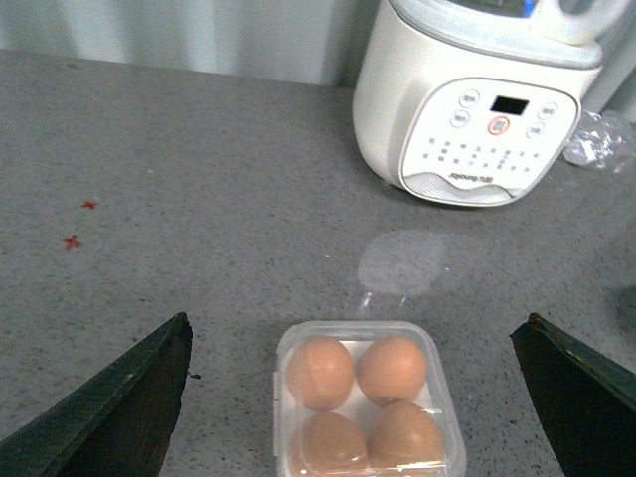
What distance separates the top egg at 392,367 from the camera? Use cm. 23.9 centimetres
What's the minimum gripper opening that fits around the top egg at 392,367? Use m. 0.042 metres
